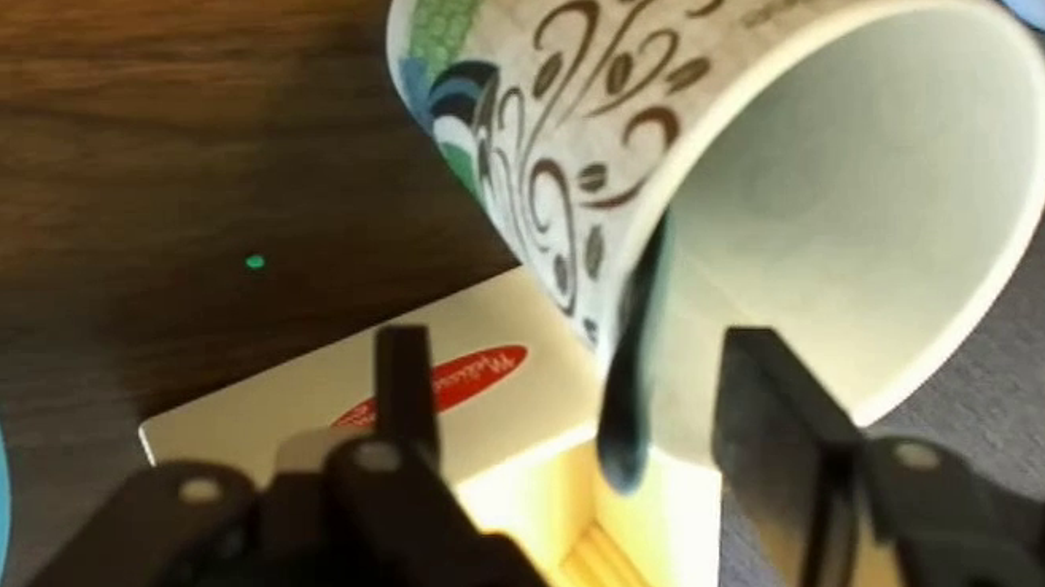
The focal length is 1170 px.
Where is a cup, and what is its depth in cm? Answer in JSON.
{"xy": [724, 112], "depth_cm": 16.5}
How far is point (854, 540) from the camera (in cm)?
12.8
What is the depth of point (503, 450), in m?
0.263
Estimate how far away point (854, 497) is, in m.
0.129
